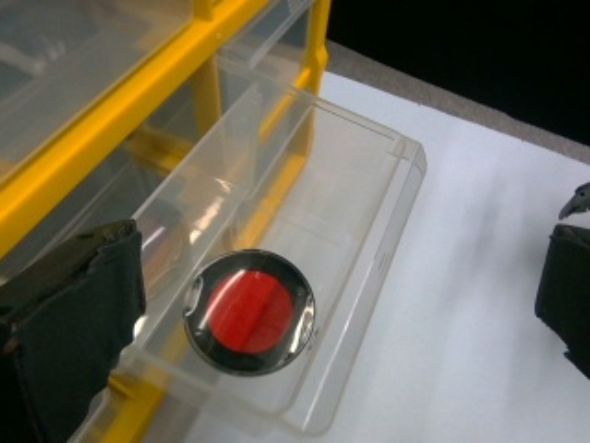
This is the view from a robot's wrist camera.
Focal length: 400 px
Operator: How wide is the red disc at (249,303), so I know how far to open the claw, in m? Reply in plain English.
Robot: To fit around the red disc at (249,303), the fingers should spread 0.038 meters.
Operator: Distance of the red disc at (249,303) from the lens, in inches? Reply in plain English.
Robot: The distance from the camera to the red disc at (249,303) is 7.4 inches.
